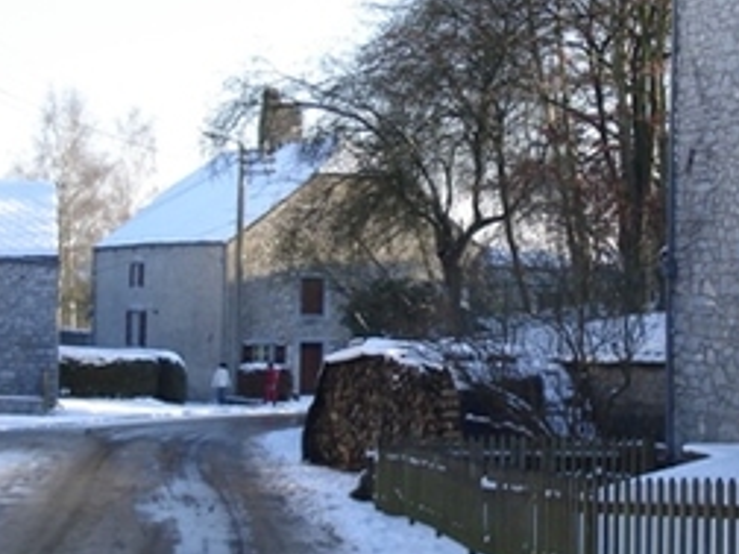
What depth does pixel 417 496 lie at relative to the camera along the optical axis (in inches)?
658

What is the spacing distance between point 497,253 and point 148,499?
16.3 m

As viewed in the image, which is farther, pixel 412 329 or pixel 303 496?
pixel 412 329

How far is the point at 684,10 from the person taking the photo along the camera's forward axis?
2049cm

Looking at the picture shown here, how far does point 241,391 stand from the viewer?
54486 mm

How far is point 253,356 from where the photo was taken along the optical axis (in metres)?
57.2

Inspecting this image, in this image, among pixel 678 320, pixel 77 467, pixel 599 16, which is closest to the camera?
pixel 678 320

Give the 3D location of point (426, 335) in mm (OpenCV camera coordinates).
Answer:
(917, 933, 25676)

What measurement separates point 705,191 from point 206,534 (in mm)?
7649

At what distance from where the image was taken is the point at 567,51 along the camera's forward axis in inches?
1220

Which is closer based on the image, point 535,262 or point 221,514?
point 221,514

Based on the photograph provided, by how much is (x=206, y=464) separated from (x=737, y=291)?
34.3 ft

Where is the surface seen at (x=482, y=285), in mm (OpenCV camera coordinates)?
(1979, 153, 28138)

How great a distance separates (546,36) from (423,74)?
2627mm

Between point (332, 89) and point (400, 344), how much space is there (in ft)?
39.9

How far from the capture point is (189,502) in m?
19.9

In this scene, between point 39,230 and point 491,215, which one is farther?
point 39,230

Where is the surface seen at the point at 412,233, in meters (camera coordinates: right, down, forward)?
(0.94, -0.97, 35.53)

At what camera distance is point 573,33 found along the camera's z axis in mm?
30889

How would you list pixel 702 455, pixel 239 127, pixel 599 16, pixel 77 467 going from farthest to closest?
pixel 239 127
pixel 599 16
pixel 77 467
pixel 702 455

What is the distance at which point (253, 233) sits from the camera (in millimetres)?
55842

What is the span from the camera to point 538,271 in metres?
27.7

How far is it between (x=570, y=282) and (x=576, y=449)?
6361 mm
